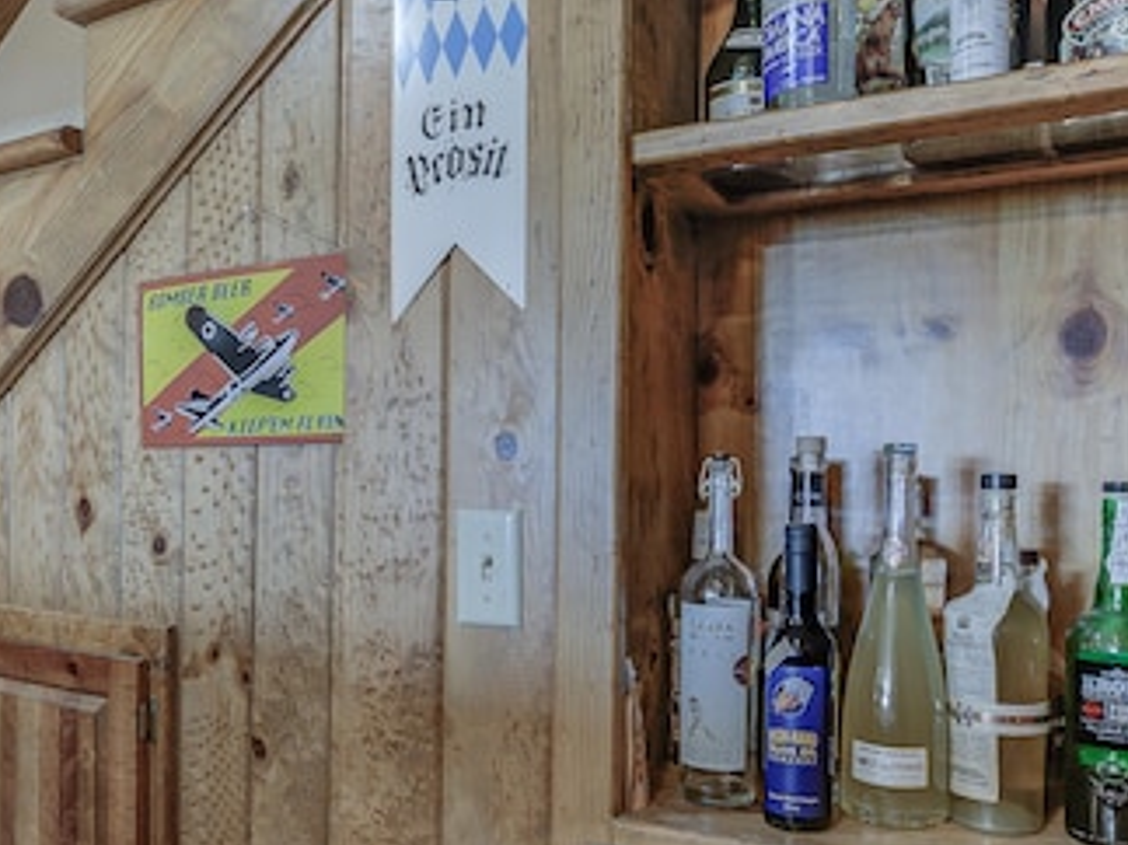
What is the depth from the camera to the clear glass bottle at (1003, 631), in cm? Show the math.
Opposite edges: (997, 472), (997, 834)
True span across the line of sight ≈ 33.2 cm
Span in the image = 834 - 472 = 362 px
Focal length ≈ 1080 px
Depth = focal length · true span / span in the image = 1080 · 33.2 / 362 = 99.0 cm
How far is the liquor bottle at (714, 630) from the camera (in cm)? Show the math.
Opposite edges: (723, 453), (714, 808)
True span across the line of sight ≈ 35.7 cm
Span in the image = √((723 - 714)² + (808 - 453)²) = 355 px
Depth = focal length · true span / span in the image = 1080 · 35.7 / 355 = 108.6 cm
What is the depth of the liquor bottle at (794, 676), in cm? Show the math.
Opposite edges: (800, 521), (796, 830)
True span across the line of sight ≈ 28.7 cm
Span in the image = √((800 - 796)² + (830 - 521)²) = 309 px
Depth = focal length · true span / span in the image = 1080 · 28.7 / 309 = 100.3 cm
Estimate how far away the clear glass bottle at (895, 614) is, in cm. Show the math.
Opposite edges: (897, 443), (897, 829)
True span across the line of sight ≈ 36.8 cm
Span in the image = 829 - 443 = 386 px
Depth = focal length · true span / span in the image = 1080 · 36.8 / 386 = 103.0 cm
